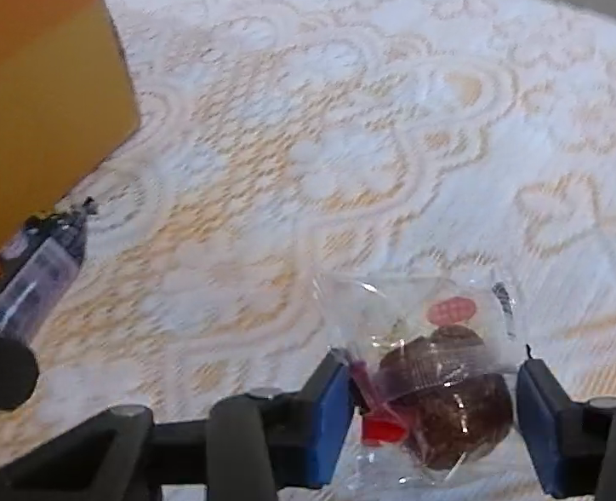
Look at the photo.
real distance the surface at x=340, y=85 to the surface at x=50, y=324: 7 inches
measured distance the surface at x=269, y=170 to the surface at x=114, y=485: 9 inches
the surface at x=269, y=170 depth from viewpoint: 11 inches
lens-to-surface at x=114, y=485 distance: 3 inches
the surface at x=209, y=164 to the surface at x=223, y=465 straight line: 9 inches
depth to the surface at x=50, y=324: 10 inches
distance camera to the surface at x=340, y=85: 13 inches
